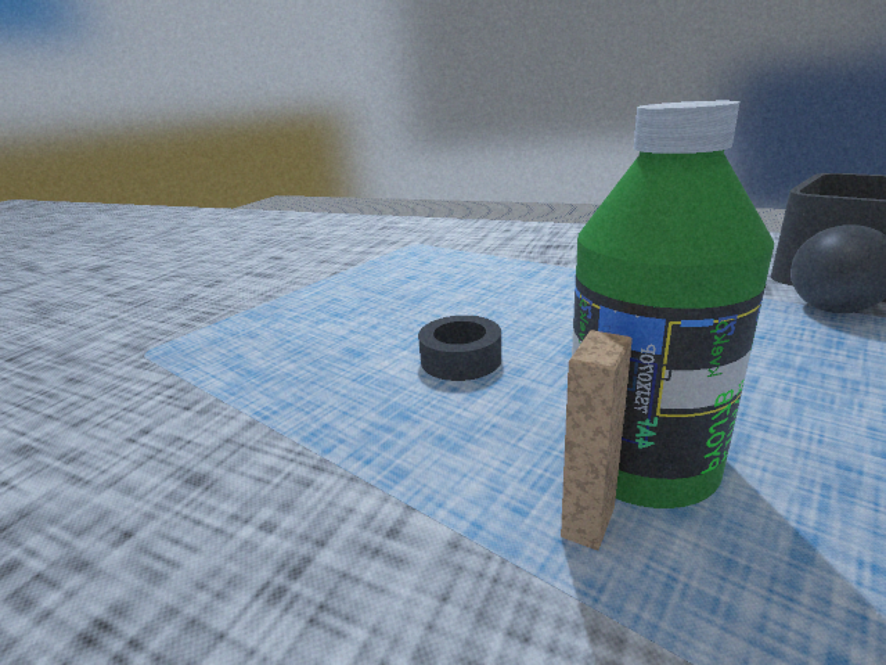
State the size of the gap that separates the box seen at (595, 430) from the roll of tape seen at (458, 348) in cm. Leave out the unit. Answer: 10.3
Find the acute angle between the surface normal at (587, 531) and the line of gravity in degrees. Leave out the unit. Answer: 90
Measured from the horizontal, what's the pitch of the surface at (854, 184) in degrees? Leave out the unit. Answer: 90
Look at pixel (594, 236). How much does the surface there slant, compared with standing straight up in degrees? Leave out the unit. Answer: 34
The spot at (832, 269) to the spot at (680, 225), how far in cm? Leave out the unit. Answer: 22.5
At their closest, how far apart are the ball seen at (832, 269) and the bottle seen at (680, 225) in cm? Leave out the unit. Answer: 15.9
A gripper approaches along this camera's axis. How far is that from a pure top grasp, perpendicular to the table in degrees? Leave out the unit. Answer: 64
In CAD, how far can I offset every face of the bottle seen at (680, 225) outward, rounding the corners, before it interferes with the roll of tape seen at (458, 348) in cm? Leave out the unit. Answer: 6.6
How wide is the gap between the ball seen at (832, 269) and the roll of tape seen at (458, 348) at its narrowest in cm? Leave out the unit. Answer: 20.0
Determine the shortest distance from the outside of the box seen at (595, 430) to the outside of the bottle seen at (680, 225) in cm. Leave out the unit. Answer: 0.6
